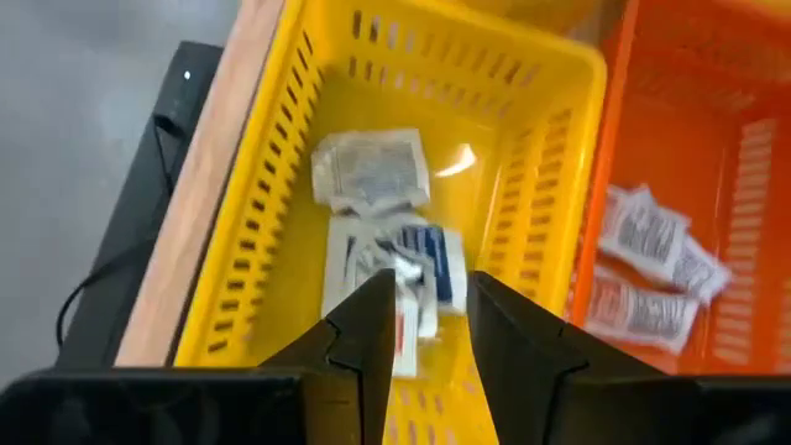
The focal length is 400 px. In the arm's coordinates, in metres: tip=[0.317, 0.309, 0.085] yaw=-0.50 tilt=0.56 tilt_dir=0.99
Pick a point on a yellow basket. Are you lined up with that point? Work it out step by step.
Yellow basket: pixel (383, 63)
Going straight down, the gripper lands at: (416, 300)
Offset right in the image ≈ -0.014 m
Offset up in the image ≈ 0.101 m
Image right, in the arm's axes = (cos(yaw), sin(yaw)) = (cos(-0.50), sin(-0.50)) = (0.878, -0.479)
Image up, in the arm's axes = (-sin(yaw), cos(yaw)) = (0.479, 0.878)
Move = offset right × image right + offset up × image up = -0.014 × (0.878, -0.479) + 0.101 × (0.479, 0.878) = (0.036, 0.095) m
New position = tip + move = (0.317, 0.309) + (0.036, 0.095) = (0.353, 0.404) m
Length of the move = √(0.036² + 0.095²) = 0.102 m
Lined up (within 0.02 m)? 0.102 ≥ 0.02, so no
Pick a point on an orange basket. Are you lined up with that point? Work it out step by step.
Orange basket: pixel (696, 134)
Going straight down, the gripper lands at: (416, 300)
Offset right in the image ≈ 0.148 m
Offset up in the image ≈ 0.084 m
Image right, in the arm's axes = (cos(yaw), sin(yaw)) = (cos(-0.50), sin(-0.50)) = (0.878, -0.479)
Image up, in the arm's axes = (-sin(yaw), cos(yaw)) = (0.479, 0.878)
Move = offset right × image right + offset up × image up = 0.148 × (0.878, -0.479) + 0.084 × (0.479, 0.878) = (0.170, 0.003) m
New position = tip + move = (0.317, 0.309) + (0.170, 0.003) = (0.487, 0.312) m
Length of the move = √(0.170² + 0.003²) = 0.170 m
Lined up (within 0.02 m)? 0.170 ≥ 0.02, so no
